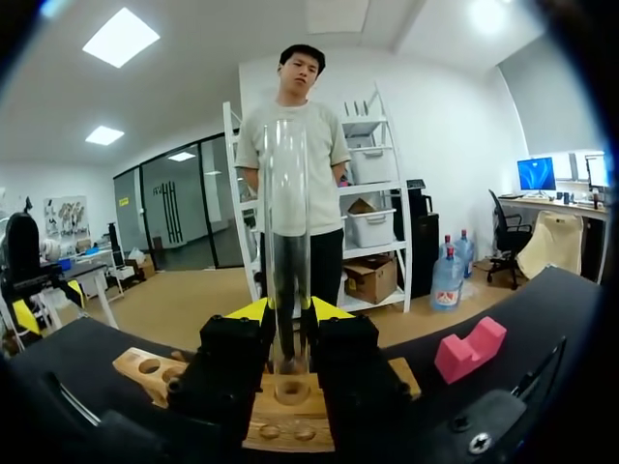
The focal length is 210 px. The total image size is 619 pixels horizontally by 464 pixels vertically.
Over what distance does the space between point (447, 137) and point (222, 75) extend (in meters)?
2.767

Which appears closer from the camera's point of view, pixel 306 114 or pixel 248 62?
pixel 306 114

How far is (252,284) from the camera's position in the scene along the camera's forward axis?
1.353 m

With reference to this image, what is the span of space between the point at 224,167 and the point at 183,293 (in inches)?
79.53

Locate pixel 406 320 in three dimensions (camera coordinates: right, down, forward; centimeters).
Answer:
(80.0, 69.3, 121.6)

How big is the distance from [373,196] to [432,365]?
169.3cm

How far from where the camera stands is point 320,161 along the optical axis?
0.783m

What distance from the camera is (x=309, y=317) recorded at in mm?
98

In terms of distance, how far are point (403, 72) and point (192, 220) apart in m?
3.778

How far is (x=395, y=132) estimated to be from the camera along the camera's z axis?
3.817ft

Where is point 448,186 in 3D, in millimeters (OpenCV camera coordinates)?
(1512, -393, 1604)

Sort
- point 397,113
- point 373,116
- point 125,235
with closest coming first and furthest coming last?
point 373,116, point 397,113, point 125,235

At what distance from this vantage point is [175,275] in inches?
118.61

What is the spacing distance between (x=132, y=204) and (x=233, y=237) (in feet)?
8.525

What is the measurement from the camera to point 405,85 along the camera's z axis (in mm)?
1499

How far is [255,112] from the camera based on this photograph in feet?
2.518

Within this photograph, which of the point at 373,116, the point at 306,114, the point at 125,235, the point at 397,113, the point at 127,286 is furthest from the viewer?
the point at 125,235

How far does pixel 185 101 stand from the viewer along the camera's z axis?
2.385 meters

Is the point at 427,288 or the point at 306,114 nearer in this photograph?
the point at 306,114

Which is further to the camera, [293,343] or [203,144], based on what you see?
[203,144]

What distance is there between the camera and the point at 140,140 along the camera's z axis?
3028 mm

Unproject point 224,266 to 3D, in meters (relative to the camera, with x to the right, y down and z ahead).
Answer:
(-1.235, 0.705, 3.328)

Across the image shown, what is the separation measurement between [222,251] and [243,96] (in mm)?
2466
